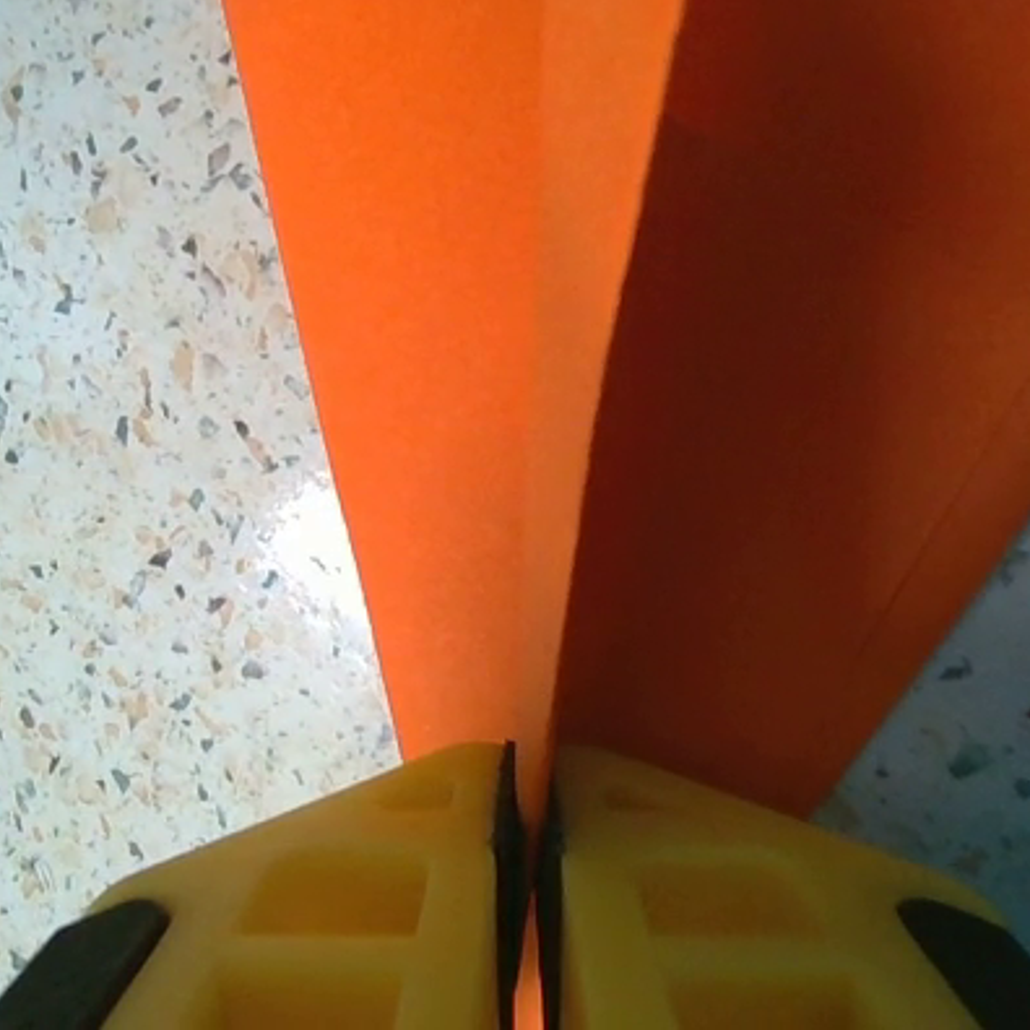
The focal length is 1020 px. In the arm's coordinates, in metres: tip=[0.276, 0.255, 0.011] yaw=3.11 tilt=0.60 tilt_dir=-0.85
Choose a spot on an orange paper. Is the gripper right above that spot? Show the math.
Orange paper: at (752, 152)
Going straight down, the gripper lands at: (540, 781)
Gap right in the picture: about 0.021 m
Gap up in the picture: about 0.057 m
Picture right, in the arm's axes = (cos(yaw), sin(yaw)) = (cos(3.11), sin(3.11)) = (-1.000, 0.032)
Picture up, in the arm's axes = (-sin(yaw), cos(yaw)) = (-0.032, -1.000)
Move = gap right * picture right + gap up * picture up = 0.021 * (-1.000, 0.032) + 0.057 * (-0.032, -1.000) = (-0.023, -0.056) m
Target = tip + move = (0.276, 0.255) + (-0.023, -0.056) = (0.253, 0.199) m
Length of the move = sqrt((-0.023)^2 + (-0.056)^2) = 0.061 m
Lined up (within 0.02 m)? 0.061 >= 0.02, so no
